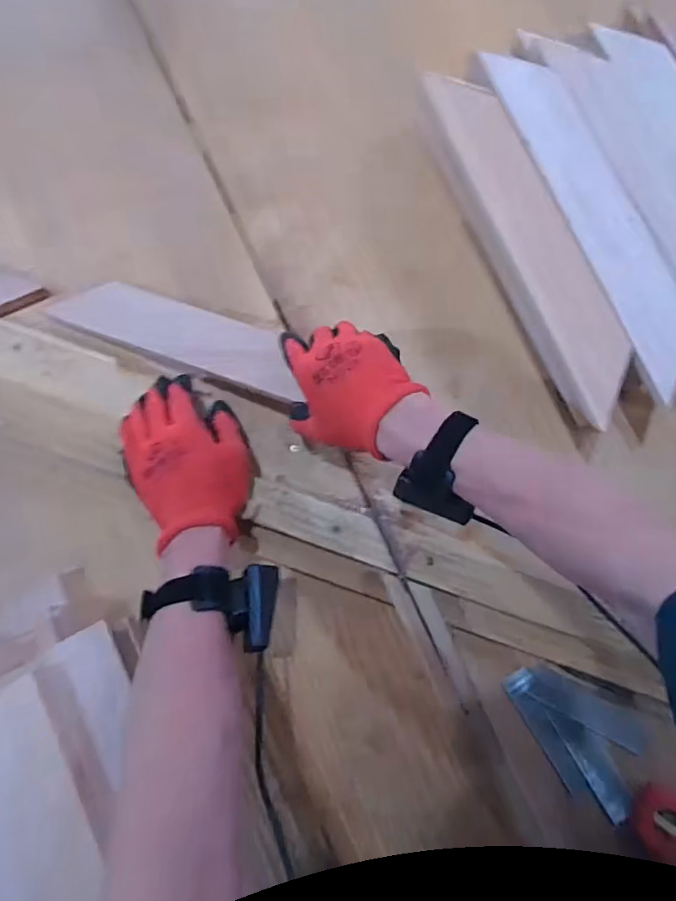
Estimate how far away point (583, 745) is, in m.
0.480
